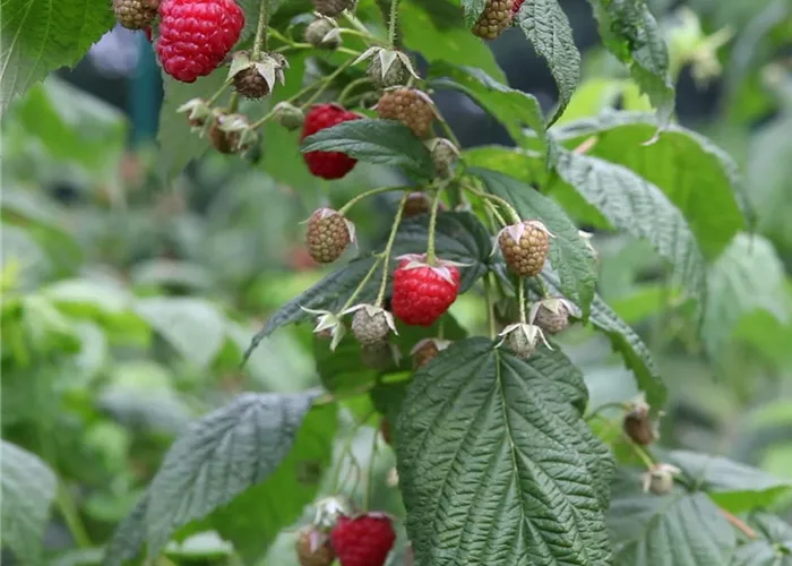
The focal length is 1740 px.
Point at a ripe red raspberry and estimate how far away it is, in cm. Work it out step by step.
Location: (327, 159)
Opposite edges: (325, 104), (329, 179)
Apparent span = √((329 − 325)² + (179 − 104)²) = 75 px
Physical span ≈ 2.1 cm
Depth = focal length × physical span / apparent span = 1740 × 2.1 / 75 = 48.7 cm
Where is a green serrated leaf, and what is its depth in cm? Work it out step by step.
Location: (409, 241)
Opposite edges: (248, 350), (485, 230)
Apparent span = √((485 − 248)² + (350 − 230)²) = 266 px
Physical span ≈ 7.5 cm
Depth = focal length × physical span / apparent span = 1740 × 7.5 / 266 = 49.1 cm
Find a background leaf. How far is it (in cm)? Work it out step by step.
Location: (673, 171)
Opposite edges: (585, 119), (750, 219)
Apparent span = √((750 − 585)² + (219 − 119)²) = 193 px
Physical span ≈ 6.8 cm
Depth = focal length × physical span / apparent span = 1740 × 6.8 / 193 = 61.3 cm
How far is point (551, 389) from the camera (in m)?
0.472
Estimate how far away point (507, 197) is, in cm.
47.9
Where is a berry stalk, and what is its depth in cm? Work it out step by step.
Location: (389, 249)
Opposite edges: (377, 306), (405, 194)
Apparent span = √((405 − 377)² + (306 − 194)²) = 115 px
Physical span ≈ 3.1 cm
Depth = focal length × physical span / apparent span = 1740 × 3.1 / 115 = 46.9 cm
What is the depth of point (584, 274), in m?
0.469
